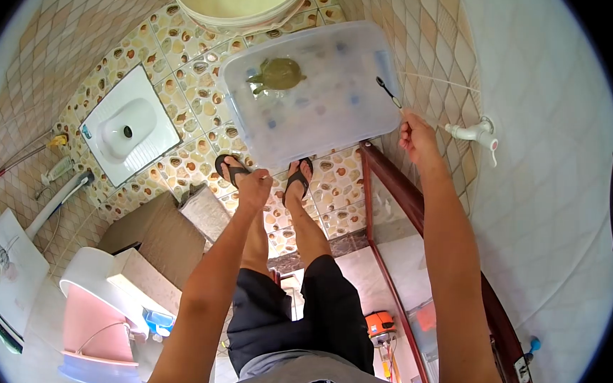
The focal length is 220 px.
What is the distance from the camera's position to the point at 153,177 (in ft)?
2.808

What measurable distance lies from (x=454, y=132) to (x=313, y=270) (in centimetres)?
49.5

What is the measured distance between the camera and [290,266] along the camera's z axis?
1.266 metres

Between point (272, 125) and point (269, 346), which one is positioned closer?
point (269, 346)

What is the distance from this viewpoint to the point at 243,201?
0.461m

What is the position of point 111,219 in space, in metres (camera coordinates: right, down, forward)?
(-1.156, 0.150, 0.917)

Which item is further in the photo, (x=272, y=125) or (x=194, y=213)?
(x=194, y=213)

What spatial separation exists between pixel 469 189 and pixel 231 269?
1.787 feet

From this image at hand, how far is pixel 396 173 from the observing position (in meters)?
0.637

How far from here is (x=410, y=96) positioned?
1.726 ft

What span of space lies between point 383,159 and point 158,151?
0.919 meters

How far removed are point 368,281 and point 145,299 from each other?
1.409 meters

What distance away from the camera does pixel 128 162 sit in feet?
2.625

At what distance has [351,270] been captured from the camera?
130.8 centimetres

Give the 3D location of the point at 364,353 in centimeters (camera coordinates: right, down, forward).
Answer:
(15.4, 40.1, 42.5)

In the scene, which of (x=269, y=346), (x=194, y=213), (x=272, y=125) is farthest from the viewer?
(x=194, y=213)

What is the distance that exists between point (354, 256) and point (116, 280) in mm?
1208

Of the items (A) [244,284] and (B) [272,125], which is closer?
(A) [244,284]

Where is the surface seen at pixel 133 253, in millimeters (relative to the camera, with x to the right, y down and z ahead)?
(-562, 198, 532)

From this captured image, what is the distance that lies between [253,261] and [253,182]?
292mm

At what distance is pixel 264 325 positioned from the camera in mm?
488

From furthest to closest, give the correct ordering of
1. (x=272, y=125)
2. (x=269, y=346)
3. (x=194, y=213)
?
(x=194, y=213) → (x=272, y=125) → (x=269, y=346)

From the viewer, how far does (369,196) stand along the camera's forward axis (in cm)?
96.1
